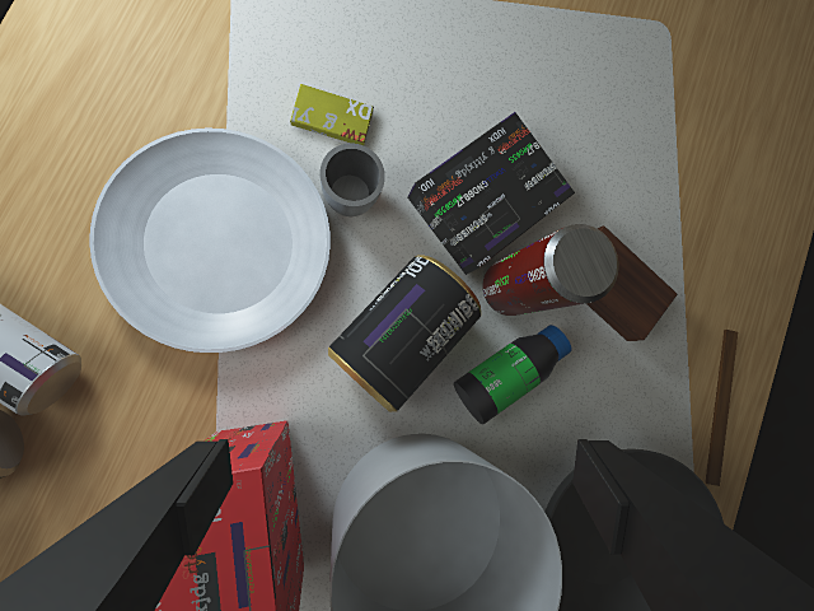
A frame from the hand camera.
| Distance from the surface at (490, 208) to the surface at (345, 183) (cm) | 12.9 |
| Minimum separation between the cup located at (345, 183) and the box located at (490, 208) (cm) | 2.6 |
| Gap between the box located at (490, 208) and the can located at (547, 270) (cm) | 0.7 |
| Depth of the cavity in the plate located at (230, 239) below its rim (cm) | 1.8 |
